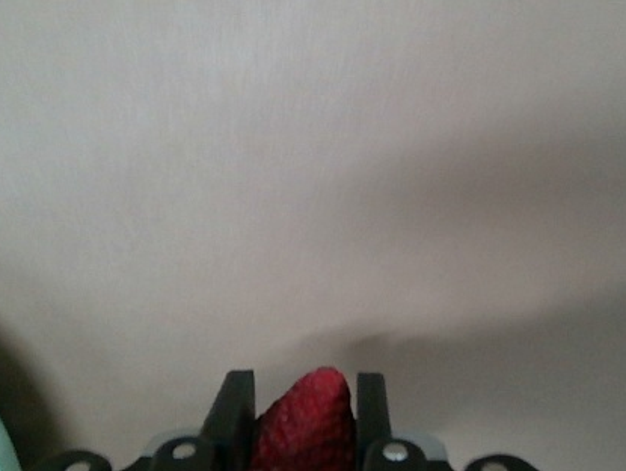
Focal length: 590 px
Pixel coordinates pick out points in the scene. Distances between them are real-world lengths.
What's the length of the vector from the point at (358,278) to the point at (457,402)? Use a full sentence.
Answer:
The distance separating the point at (358,278) and the point at (457,402) is roughly 0.054 metres.
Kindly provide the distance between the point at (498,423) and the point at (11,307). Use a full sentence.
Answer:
The vector from the point at (498,423) to the point at (11,307) has a length of 0.180 metres.
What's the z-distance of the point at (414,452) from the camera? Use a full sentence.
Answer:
The point at (414,452) has a depth from the camera of 0.120 metres.
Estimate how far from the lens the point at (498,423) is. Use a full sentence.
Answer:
The point at (498,423) has a depth from the camera of 0.198 metres.
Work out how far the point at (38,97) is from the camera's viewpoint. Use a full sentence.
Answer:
The scene depth at the point at (38,97) is 0.204 metres.
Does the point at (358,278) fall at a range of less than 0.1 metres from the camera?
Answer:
nope
